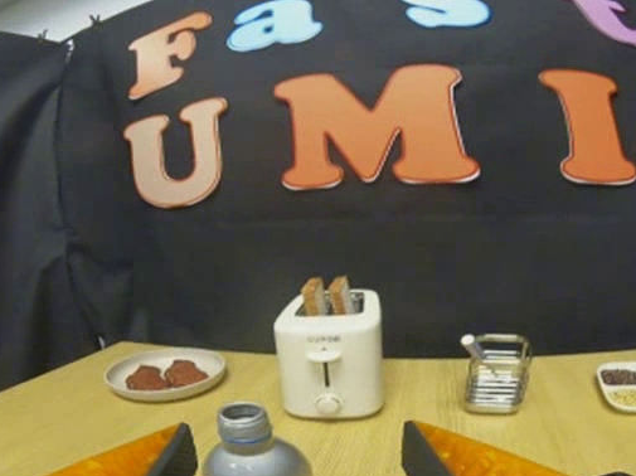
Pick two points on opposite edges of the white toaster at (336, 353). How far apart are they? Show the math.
Real size ~ 13.2 cm
Opposite edges: (277, 356), (380, 352)
Size in the image = sqrt((380 - 277)**2 + (356 - 352)**2) = 103 px
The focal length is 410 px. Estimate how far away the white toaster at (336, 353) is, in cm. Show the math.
Distance = focal length * real size / size in the image = 410 * 13.2 / 103 = 52.5 cm
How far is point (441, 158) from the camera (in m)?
0.706
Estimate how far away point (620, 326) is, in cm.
64.0
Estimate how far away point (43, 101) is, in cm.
91.7
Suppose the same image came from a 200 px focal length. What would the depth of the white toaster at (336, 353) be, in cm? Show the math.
Distance = focal length * real size / size in the image = 200 * 13.2 / 103 = 25.6 cm
